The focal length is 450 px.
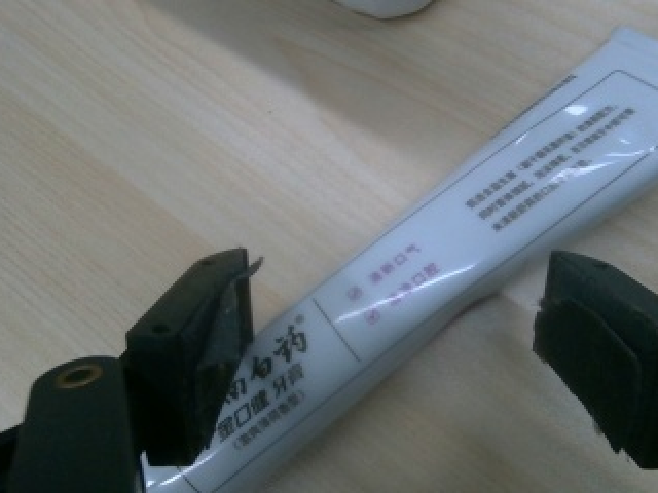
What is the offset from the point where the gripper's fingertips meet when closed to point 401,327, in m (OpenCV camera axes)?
(0.001, 0.012, -0.010)

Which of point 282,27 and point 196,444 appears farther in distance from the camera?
point 282,27

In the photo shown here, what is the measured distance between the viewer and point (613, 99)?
11.5cm

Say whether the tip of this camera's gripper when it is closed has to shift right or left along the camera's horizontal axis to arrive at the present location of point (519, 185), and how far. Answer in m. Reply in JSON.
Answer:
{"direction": "right", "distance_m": 0.031}

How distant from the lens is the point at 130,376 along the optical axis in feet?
0.22

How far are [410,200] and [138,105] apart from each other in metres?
0.10

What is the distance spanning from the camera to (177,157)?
0.15 metres

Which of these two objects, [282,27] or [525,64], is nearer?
[525,64]

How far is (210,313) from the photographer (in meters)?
0.07

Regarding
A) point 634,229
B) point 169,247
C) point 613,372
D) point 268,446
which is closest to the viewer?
point 613,372

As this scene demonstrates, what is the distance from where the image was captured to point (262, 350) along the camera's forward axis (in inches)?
4.18

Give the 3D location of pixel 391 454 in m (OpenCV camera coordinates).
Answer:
(0.017, 0.057, 0.120)

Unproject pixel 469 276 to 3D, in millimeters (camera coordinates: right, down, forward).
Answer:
(33, 7, 102)

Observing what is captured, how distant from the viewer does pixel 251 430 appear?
0.10m

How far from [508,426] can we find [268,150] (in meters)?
0.11

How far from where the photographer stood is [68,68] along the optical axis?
172mm

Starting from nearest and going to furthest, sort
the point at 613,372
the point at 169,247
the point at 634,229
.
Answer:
the point at 613,372 → the point at 634,229 → the point at 169,247

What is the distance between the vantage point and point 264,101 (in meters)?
0.15

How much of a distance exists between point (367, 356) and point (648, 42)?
4.75 inches

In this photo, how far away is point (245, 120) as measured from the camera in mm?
153

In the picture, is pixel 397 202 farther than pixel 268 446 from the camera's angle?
Yes

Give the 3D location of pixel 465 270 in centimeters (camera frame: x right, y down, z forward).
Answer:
(3.2, 0.5, 10.2)

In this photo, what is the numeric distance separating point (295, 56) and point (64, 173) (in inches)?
3.56

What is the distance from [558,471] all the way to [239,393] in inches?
3.30

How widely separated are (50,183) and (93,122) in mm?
26

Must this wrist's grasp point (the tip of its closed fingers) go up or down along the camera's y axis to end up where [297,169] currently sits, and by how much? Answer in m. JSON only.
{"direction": "up", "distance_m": 0.031}

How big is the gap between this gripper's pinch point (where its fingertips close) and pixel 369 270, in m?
0.008
